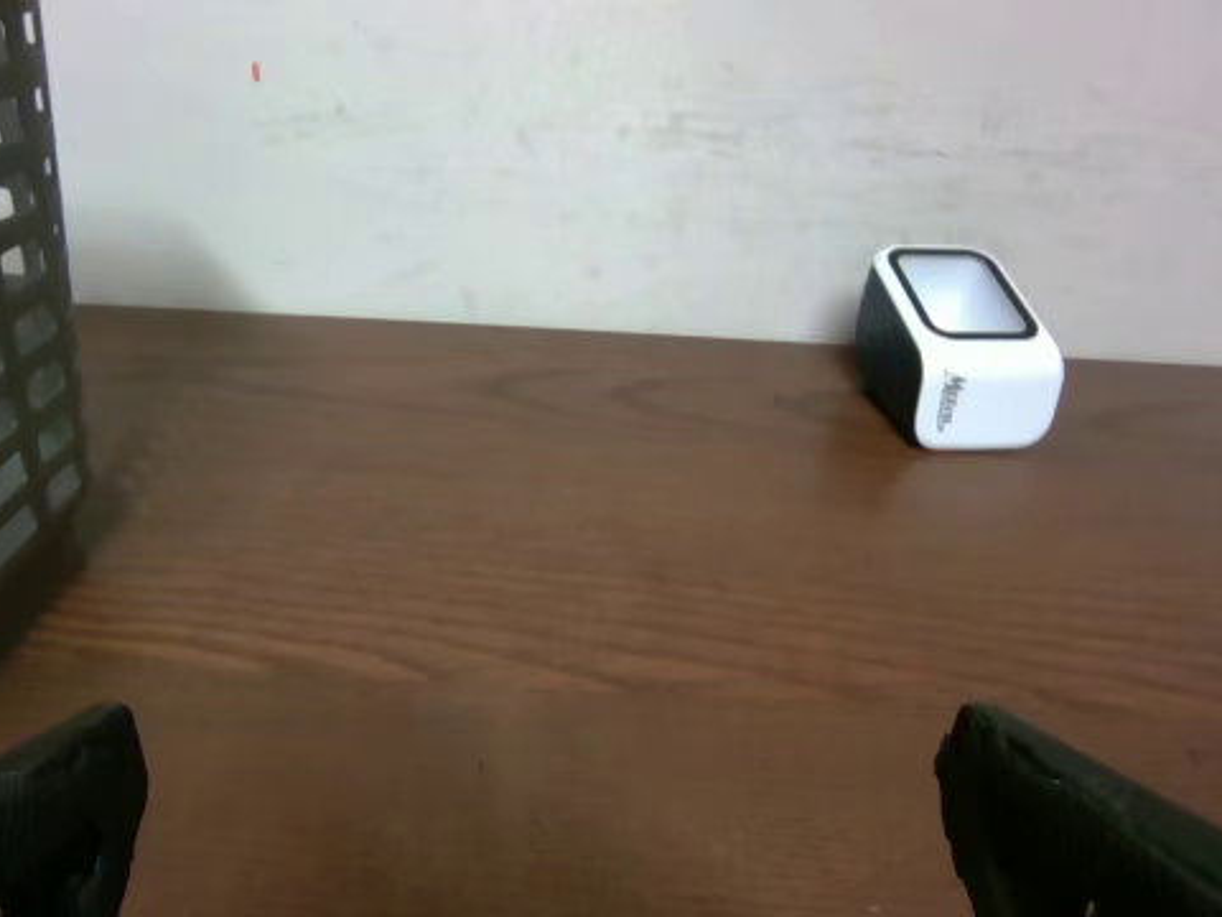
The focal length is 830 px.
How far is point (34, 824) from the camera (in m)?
0.075
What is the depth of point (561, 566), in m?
0.384
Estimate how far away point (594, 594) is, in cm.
36.7
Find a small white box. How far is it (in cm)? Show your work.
Position in the image: (955, 345)
Opposite edges: (859, 348), (1057, 348)
Apparent size = 1057 - 859 = 198 px
True size ≈ 11.3 cm
Depth = focal length * true size / apparent size = 830 * 11.3 / 198 = 47.4 cm
